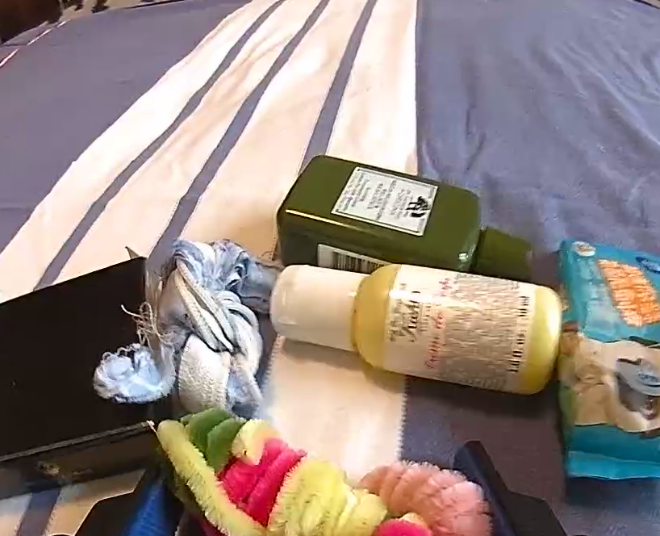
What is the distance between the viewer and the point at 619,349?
0.113 m

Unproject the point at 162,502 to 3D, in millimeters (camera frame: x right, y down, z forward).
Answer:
(-36, 49, 93)

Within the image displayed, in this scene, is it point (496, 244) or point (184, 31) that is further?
point (184, 31)

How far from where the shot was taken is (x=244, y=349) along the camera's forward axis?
13.3 cm

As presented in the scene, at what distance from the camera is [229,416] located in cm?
11.2

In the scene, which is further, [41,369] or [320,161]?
[320,161]

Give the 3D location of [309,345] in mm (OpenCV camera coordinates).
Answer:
(-6, 24, 154)

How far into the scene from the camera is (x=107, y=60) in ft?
1.465

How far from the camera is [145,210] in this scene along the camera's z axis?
223 mm

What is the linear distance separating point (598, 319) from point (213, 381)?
105 mm

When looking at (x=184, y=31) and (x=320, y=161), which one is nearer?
(x=320, y=161)

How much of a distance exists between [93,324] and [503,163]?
0.185 metres

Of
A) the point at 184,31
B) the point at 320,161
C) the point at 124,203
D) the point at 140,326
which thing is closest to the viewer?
the point at 140,326

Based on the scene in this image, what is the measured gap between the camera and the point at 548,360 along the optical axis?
119 millimetres

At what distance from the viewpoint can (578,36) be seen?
388 mm

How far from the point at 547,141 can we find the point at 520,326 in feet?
0.500

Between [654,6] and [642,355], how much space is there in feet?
2.490

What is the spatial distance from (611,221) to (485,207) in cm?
5.5

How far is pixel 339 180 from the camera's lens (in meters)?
0.172

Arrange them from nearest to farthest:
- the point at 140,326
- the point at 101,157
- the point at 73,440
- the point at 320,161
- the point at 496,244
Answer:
the point at 73,440
the point at 140,326
the point at 496,244
the point at 320,161
the point at 101,157

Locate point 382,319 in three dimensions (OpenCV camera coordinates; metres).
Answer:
(0.014, 0.014, 0.133)

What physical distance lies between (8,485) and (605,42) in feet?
1.730

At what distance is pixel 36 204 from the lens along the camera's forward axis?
0.804 ft
